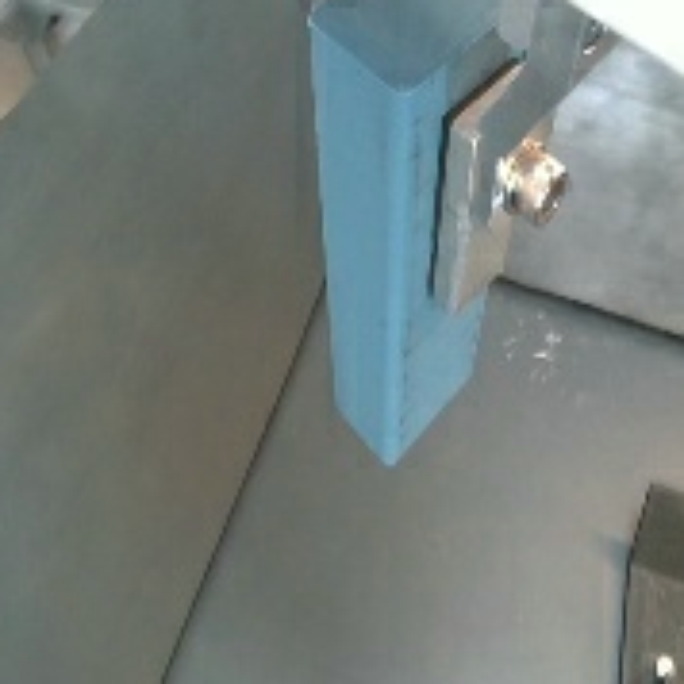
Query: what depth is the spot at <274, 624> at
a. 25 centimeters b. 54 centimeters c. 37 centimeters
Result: c. 37 centimeters
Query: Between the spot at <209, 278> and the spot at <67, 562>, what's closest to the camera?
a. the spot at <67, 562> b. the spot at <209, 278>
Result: a. the spot at <67, 562>
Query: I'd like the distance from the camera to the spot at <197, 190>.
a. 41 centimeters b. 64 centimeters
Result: a. 41 centimeters
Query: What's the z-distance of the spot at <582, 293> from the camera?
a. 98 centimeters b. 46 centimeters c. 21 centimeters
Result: b. 46 centimeters
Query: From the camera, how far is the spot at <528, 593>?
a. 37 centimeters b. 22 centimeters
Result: a. 37 centimeters
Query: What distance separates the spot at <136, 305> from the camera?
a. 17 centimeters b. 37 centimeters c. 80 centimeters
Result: b. 37 centimeters
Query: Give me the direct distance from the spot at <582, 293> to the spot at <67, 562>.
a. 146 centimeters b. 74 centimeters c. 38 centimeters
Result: c. 38 centimeters
